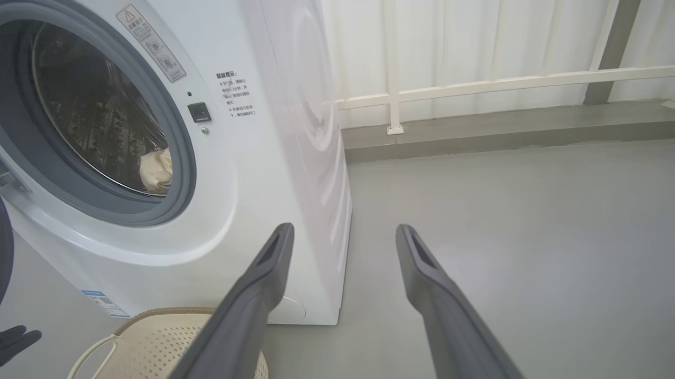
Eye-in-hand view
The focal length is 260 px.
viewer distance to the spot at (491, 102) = 119.8 centimeters.
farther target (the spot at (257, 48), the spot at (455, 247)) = The spot at (455, 247).
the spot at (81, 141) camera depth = 52.2 centimeters.
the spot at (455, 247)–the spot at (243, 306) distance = 70.6 centimeters.
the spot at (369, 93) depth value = 117.2 centimeters.
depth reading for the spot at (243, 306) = 7.0 centimeters.
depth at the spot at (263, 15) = 27.3 centimeters.
